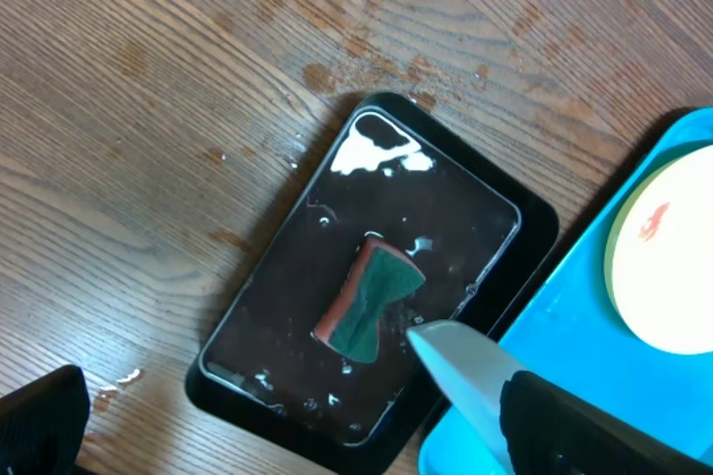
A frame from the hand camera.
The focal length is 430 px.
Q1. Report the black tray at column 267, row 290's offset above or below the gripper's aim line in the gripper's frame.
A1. 11.7 cm down

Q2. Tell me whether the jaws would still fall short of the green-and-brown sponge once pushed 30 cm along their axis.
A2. no

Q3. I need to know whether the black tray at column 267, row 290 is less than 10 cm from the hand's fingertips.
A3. no

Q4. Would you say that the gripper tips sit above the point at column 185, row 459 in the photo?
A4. yes

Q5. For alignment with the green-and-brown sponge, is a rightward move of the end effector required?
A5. yes

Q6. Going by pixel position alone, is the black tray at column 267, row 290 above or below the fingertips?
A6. above

